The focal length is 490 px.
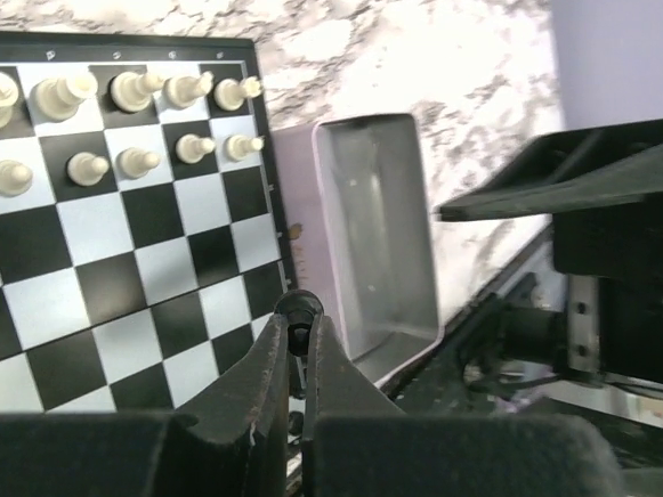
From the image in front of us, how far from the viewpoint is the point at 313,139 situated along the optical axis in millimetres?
306

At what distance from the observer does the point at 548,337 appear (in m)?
0.531

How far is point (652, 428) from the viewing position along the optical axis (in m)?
0.185

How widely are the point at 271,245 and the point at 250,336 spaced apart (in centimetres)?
6.1

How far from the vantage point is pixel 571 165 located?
0.569 ft

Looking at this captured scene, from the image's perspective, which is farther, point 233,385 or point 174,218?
point 174,218

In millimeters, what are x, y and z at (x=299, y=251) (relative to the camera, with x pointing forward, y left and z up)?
(341, 22, -2)

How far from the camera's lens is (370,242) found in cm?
41.7

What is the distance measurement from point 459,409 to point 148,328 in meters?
0.381

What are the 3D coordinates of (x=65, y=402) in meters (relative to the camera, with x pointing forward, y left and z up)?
(0.239, 0.132, -0.077)

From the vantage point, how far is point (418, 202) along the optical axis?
0.400 metres

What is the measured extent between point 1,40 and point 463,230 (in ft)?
1.413

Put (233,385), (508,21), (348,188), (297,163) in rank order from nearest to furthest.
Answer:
(233,385), (297,163), (348,188), (508,21)

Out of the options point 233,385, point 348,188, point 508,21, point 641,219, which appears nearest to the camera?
point 233,385

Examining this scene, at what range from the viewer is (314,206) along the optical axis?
1.048ft

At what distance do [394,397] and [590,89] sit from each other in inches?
20.99

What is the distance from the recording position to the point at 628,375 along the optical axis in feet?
0.693

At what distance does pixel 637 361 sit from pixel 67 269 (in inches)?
10.35

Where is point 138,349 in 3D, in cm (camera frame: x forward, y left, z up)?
(26.5, 10.5, -5.5)

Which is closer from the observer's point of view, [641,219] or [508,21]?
[641,219]

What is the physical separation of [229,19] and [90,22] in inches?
3.55

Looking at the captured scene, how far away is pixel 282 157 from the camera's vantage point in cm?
32.8

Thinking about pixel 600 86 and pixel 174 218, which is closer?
pixel 174 218
